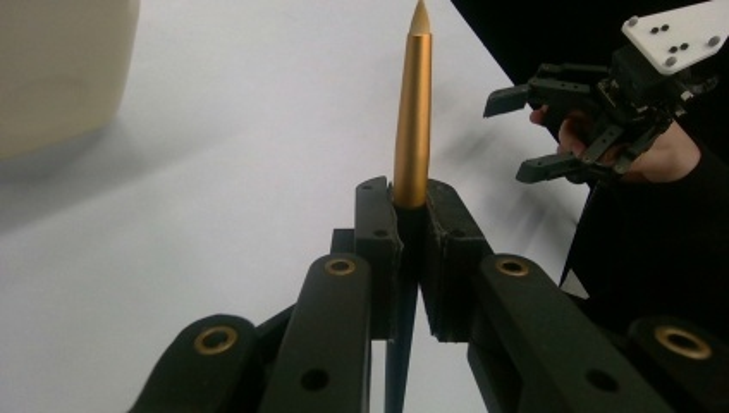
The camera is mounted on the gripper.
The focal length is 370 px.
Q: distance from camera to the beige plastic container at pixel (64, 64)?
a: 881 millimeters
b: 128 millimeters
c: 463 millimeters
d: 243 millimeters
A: b
